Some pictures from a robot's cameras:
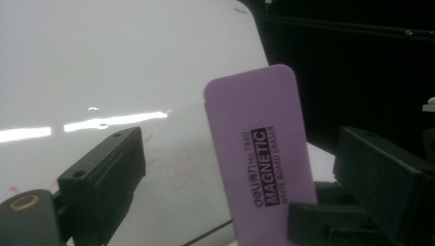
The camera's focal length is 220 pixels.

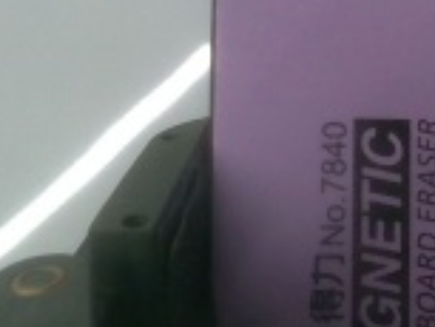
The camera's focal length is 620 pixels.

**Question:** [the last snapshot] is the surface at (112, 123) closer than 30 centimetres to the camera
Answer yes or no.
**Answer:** yes

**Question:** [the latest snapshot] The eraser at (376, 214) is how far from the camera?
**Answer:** 8.2 centimetres

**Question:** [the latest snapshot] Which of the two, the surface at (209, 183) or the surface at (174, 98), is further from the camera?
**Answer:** the surface at (174, 98)

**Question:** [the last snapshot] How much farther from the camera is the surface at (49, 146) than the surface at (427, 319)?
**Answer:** 4.9 centimetres

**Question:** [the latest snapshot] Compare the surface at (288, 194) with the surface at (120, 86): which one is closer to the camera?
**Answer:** the surface at (288, 194)

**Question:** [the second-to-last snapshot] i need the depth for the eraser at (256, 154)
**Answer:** 12.2 centimetres

